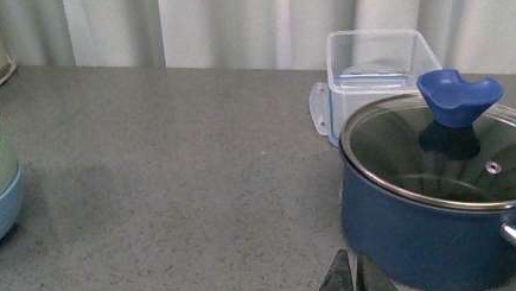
Suppose the blue knob gets bumped leftward in the photo. Does that move it toward the centre? Answer: yes
Would it be wrong to say the blue knob is in the right half of the picture? Answer: no
